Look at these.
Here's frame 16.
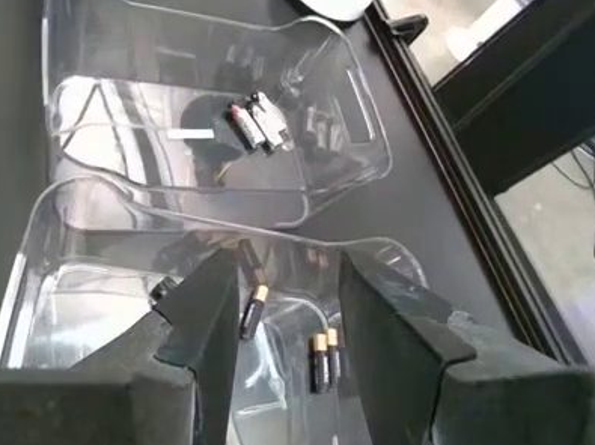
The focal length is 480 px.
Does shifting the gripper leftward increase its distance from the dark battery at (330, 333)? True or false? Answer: true
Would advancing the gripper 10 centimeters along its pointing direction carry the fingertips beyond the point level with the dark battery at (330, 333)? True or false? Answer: false
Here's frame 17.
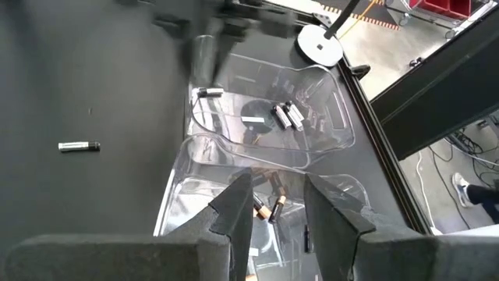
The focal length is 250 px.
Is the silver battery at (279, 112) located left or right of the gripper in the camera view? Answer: right
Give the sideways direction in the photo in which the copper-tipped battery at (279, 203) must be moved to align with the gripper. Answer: left
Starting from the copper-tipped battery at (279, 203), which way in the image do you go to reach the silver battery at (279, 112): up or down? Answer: up
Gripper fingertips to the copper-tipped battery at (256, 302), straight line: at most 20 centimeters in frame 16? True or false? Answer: false
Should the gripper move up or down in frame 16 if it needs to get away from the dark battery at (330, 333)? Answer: up
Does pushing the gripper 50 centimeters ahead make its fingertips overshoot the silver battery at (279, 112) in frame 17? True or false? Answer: true
